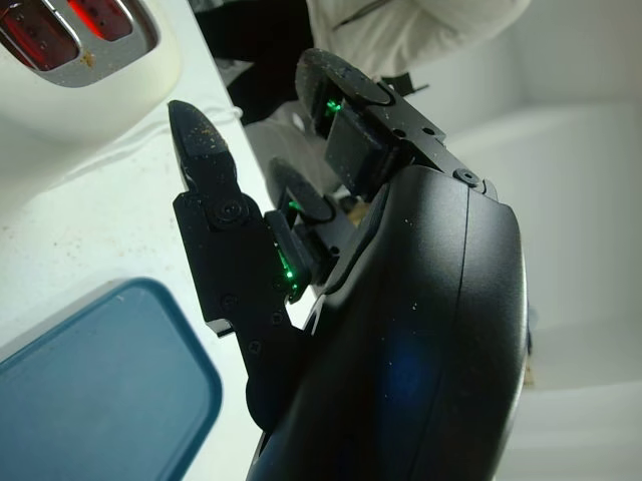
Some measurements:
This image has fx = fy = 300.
Query: How much distance lies between the surface at (543, 396) and the surface at (374, 107), point to point?
Result: around 3.34m
Query: depth of the surface at (564, 137)
Result: around 2.80m
Query: Estimate the camera's range to the surface at (620, 368).
Result: around 2.42m
Query: Between the surface at (374, 107) and the surface at (543, 396), which is at greater depth?
Result: the surface at (543, 396)
Query: Estimate depth: the surface at (503, 138).
Result: around 2.99m
Query: i need the depth for the surface at (90, 96)
Result: around 0.10m
Query: How far apart, point to point, are the surface at (503, 138) and the surface at (90, 96)?
Result: around 3.63m
